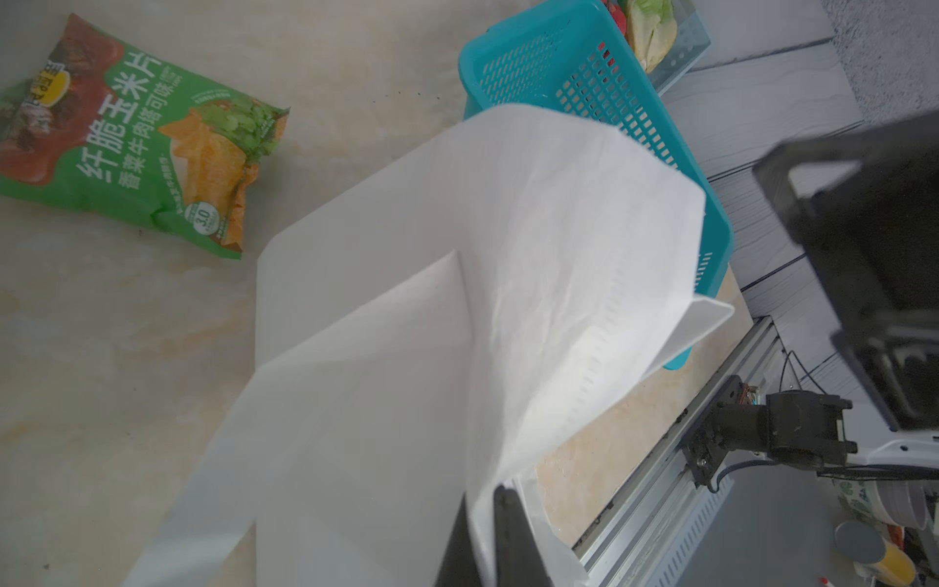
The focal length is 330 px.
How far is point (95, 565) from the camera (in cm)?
19.6
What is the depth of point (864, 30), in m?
0.478
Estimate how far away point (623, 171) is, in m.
0.075
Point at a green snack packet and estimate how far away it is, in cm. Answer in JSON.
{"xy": [136, 136], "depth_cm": 21.1}
